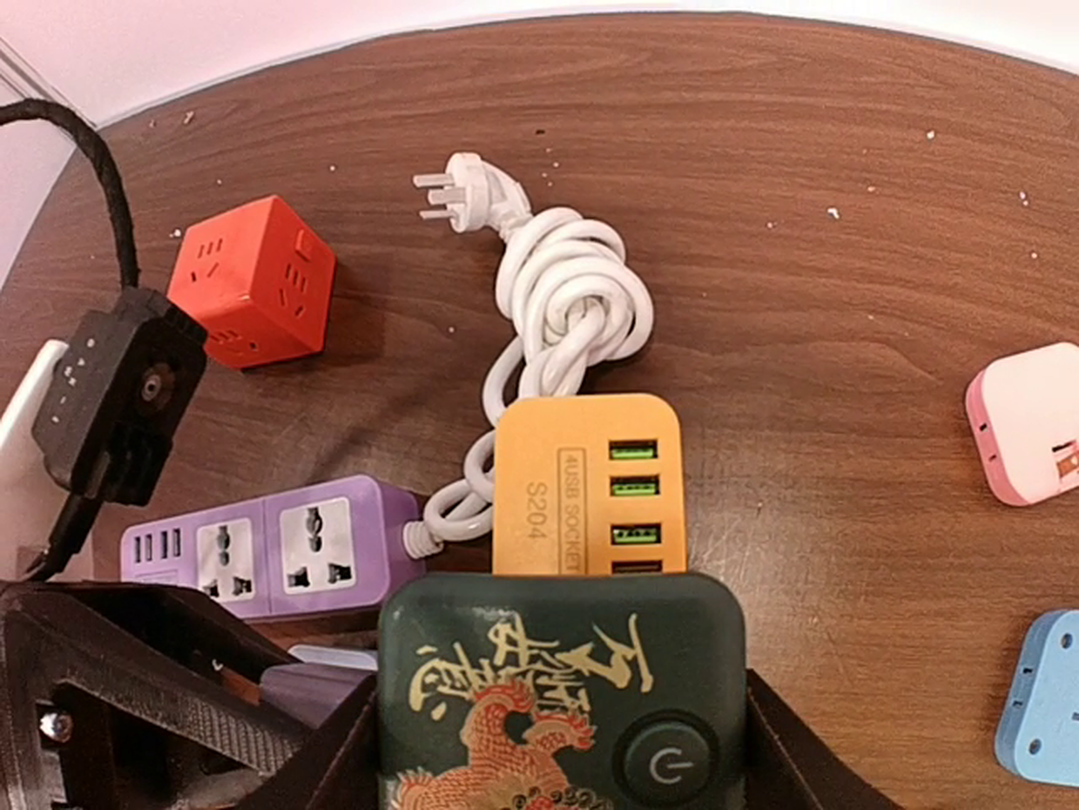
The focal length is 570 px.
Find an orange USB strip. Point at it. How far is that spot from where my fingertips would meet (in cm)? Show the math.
Where the fingertips would meet: at (557, 707), depth ≈ 9.2 cm
Orange USB strip: at (582, 490), depth ≈ 14.3 cm
Ahead = object depth - fingertip depth = 14.3 - 9.2 = 5.1 cm
Right of the fingertips ≈ 0.7 cm
Down from the fingertips ≈ -3.2 cm
Total distance = √(ahead² + right² + down²) = √(5.1² + 0.7² + (-3.2)²) = 6.1 cm
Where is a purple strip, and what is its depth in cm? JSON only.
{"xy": [270, 542], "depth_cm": 20.4}
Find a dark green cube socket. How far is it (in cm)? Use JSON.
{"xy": [557, 692], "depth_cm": 7.3}
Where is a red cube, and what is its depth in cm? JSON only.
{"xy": [253, 280], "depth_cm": 21.7}
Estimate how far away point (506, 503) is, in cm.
14.4
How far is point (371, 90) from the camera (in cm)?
33.6
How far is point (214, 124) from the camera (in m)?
0.385
